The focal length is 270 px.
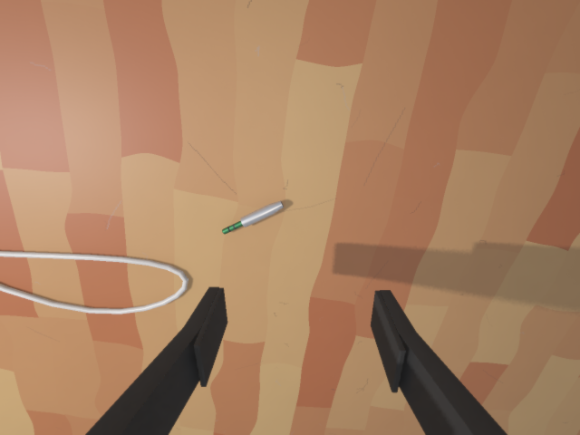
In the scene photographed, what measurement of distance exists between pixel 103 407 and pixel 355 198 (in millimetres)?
261

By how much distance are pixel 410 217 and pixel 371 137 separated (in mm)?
56

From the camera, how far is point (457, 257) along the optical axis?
0.579 ft

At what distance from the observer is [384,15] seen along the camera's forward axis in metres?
0.13

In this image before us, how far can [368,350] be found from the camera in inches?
8.02

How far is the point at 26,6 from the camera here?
128 mm

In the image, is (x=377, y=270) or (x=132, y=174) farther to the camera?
(x=377, y=270)

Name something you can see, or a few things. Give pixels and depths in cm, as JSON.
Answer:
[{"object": "plug", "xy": [255, 217], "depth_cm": 15.9}]

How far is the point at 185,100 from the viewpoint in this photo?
0.14m

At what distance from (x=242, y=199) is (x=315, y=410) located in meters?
0.19

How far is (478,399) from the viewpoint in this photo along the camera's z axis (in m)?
0.22

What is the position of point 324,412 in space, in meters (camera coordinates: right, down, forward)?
(0.029, 0.162, 0.228)

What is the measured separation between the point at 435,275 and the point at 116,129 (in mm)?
211

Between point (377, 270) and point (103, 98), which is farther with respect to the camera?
point (377, 270)

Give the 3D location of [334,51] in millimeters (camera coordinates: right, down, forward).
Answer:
(22, -82, 135)

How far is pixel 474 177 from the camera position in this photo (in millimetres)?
158

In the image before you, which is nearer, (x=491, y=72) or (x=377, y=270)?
(x=491, y=72)

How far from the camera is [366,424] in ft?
0.77
